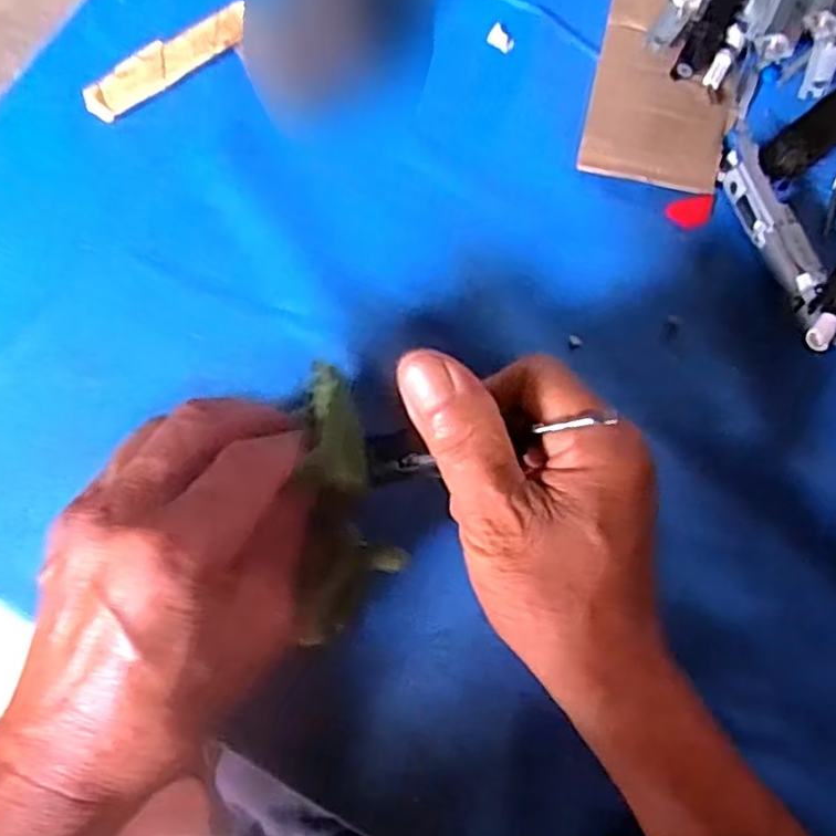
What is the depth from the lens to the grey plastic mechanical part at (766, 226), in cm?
33.5
